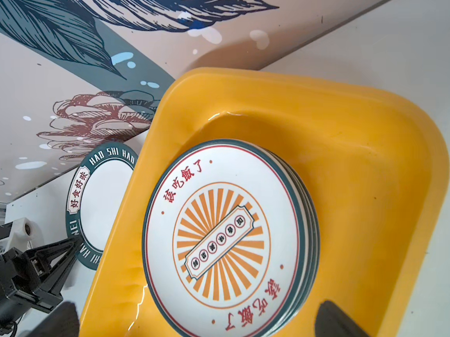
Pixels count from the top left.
the shallow yellow plastic bin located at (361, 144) left/right from fingers: right 145 mm
forward gap from the gripper tips along the gripper's pointing direction to the shallow yellow plastic bin: 148 mm
